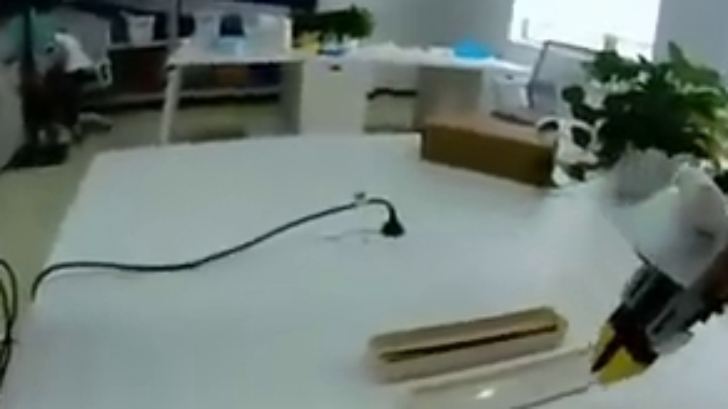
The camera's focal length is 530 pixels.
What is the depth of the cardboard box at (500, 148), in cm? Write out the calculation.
Real size ~ 30.4 cm
Edges: (422, 130), (553, 161)
Size in pixels = sqrt((553 - 422)**2 + (161 - 130)**2) = 135 px
Distance from the camera = focal length * real size / size in pixels = 530 * 30.4 / 135 = 119.3 cm
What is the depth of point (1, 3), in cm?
287.2
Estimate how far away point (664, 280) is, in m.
0.398
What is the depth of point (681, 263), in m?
0.343
